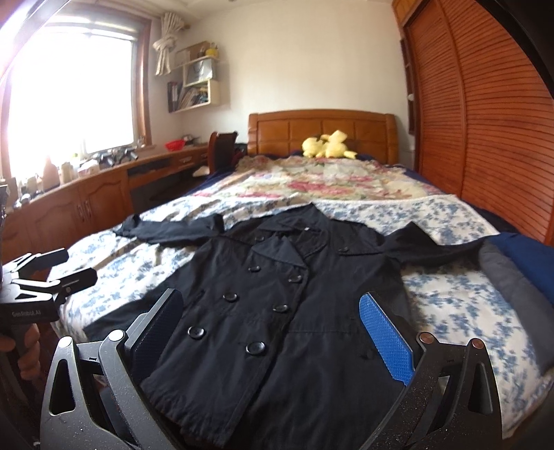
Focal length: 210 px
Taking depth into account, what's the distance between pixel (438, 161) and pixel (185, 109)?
2.35 m.
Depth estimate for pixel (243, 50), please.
1.66 m.
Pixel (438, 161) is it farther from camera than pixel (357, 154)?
No.
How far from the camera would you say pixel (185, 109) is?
1.89 m.
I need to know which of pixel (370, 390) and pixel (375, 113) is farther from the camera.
Pixel (375, 113).
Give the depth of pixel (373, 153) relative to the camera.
1.71 m.
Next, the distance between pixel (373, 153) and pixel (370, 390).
1.96 m.
